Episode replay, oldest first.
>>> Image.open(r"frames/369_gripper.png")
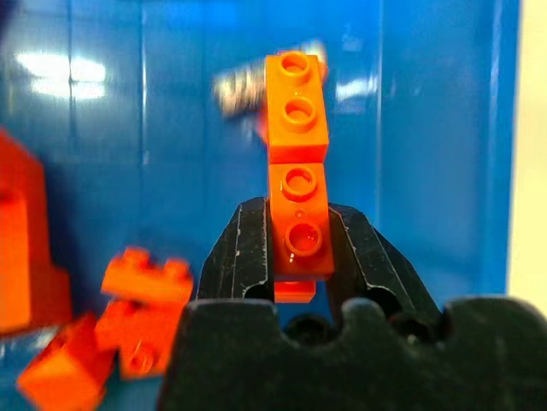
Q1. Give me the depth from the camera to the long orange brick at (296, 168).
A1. 9.6 cm

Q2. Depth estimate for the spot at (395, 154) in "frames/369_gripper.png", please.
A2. 15.4 cm

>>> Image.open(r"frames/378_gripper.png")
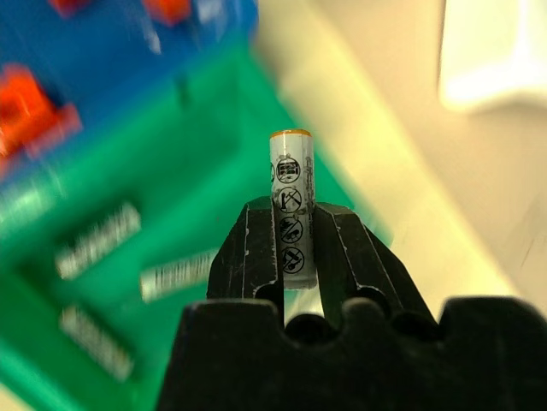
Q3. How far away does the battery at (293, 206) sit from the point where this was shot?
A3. 10.3 cm

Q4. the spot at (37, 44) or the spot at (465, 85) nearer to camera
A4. the spot at (37, 44)

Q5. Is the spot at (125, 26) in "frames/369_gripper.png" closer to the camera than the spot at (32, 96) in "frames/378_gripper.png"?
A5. yes

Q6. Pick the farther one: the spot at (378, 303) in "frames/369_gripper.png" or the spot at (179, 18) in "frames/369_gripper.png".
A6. the spot at (179, 18) in "frames/369_gripper.png"

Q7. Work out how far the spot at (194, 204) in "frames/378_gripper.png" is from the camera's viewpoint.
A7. 20.3 cm

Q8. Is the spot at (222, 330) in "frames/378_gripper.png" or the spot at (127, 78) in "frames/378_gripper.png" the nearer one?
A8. the spot at (222, 330) in "frames/378_gripper.png"

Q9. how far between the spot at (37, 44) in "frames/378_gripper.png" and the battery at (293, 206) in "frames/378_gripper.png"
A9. 17.5 cm

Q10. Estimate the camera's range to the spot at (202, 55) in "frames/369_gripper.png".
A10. 13.3 cm

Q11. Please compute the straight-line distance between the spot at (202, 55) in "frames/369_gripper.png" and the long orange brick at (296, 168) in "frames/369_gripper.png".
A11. 7.0 cm

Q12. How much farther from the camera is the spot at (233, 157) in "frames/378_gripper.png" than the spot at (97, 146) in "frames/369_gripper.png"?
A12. 8.4 cm

